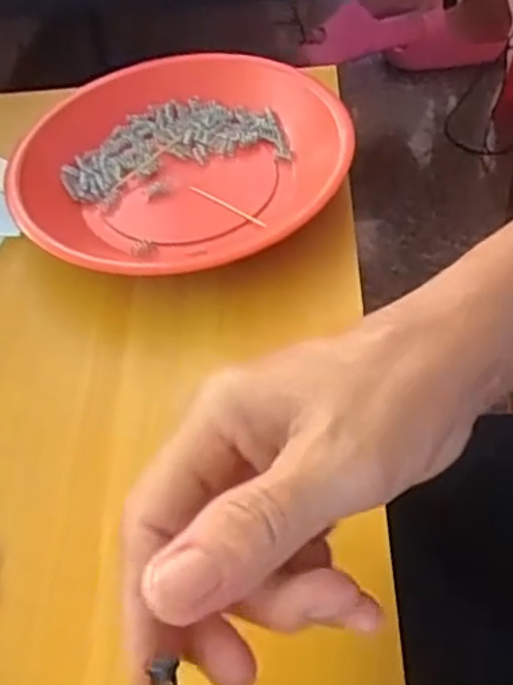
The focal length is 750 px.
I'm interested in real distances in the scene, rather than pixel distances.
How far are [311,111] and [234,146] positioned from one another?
52 mm

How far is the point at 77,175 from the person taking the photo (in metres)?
0.456

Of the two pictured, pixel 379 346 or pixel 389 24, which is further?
pixel 389 24

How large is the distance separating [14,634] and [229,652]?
0.117 m

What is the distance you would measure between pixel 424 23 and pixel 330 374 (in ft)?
4.018

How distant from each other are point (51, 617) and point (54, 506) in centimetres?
4.9

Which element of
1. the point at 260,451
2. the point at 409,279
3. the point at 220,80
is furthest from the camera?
the point at 409,279

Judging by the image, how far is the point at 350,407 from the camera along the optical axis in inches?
8.28

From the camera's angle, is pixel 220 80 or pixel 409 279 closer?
pixel 220 80

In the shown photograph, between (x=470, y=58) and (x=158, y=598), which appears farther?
(x=470, y=58)

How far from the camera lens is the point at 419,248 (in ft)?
3.739

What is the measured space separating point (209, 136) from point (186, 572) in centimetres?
33.5

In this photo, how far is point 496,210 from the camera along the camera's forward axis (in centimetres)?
118.2

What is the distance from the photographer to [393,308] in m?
0.241

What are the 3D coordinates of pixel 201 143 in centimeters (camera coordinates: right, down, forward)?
(-3.4, -12.4, 46.6)

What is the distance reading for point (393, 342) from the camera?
22.3cm

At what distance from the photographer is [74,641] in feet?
0.955

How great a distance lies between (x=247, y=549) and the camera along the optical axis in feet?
0.634

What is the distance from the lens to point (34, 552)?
315 mm

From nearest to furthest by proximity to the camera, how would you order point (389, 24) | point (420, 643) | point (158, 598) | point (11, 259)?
point (158, 598)
point (420, 643)
point (11, 259)
point (389, 24)

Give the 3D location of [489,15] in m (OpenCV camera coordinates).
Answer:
(0.409, -0.575, 1.287)

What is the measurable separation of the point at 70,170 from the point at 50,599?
0.849 ft

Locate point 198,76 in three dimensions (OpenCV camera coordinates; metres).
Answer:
(-0.038, -0.174, 0.488)
